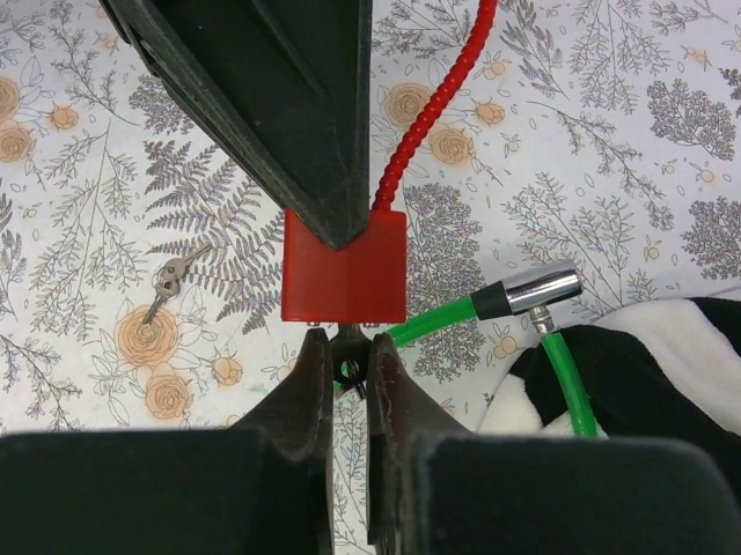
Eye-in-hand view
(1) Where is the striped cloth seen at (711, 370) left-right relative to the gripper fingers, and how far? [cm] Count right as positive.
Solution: 19.1
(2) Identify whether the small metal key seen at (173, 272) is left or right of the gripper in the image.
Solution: left
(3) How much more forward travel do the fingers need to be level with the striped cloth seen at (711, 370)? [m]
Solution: 0.053
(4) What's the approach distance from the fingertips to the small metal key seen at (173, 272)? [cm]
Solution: 13.2
